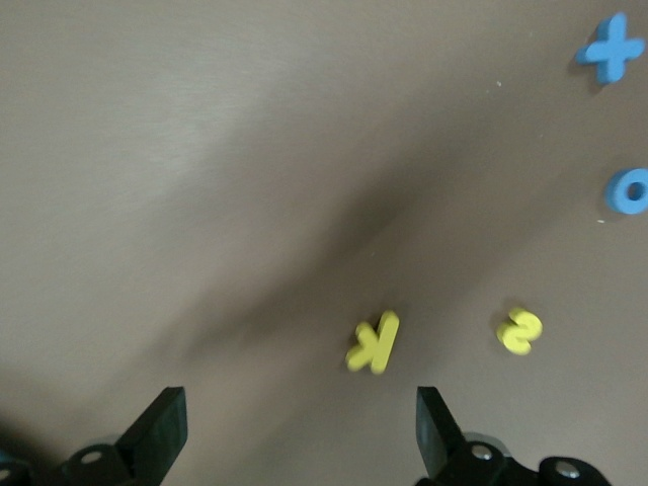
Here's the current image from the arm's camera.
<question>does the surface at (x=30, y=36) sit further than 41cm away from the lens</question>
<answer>no</answer>
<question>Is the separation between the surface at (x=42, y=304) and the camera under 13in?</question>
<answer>yes</answer>
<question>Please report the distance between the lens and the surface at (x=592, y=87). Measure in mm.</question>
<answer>The surface at (x=592, y=87) sits about 203mm away.</answer>
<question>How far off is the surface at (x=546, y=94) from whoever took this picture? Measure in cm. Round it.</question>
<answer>Roughly 20cm.</answer>
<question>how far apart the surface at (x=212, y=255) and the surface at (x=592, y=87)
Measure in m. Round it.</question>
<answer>That's roughly 0.22m.</answer>
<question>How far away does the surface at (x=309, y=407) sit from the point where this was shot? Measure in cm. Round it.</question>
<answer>Estimated at 23cm.</answer>
